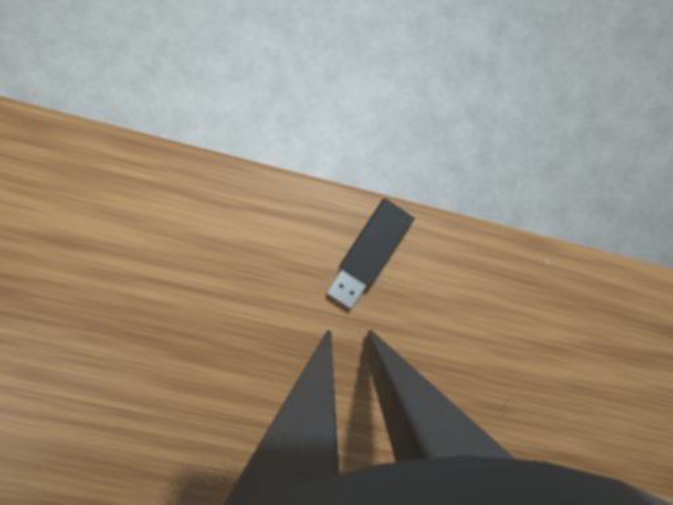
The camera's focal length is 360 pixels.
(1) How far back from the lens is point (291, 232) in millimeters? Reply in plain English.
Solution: About 152 millimeters.
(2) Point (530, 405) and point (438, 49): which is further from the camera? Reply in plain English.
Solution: Point (438, 49) is the more distant one.
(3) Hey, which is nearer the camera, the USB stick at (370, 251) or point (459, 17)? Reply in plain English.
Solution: It's the USB stick at (370, 251).
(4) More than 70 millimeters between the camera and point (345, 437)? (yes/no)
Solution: yes
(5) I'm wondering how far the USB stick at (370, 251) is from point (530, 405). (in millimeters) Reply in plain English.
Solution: About 103 millimeters apart.
